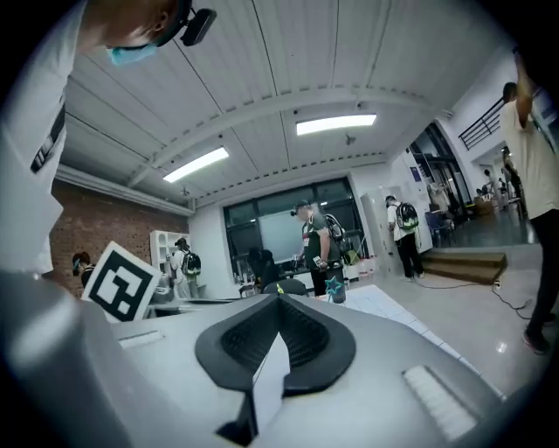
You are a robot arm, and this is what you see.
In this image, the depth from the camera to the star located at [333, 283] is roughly 0.59m.
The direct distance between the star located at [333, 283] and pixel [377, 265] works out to 2.87m.
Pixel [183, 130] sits 1.40m from the camera.
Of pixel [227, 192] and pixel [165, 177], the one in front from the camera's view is pixel [165, 177].
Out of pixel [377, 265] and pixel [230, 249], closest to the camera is pixel [377, 265].
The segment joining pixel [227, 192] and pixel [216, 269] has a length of 2.11m.
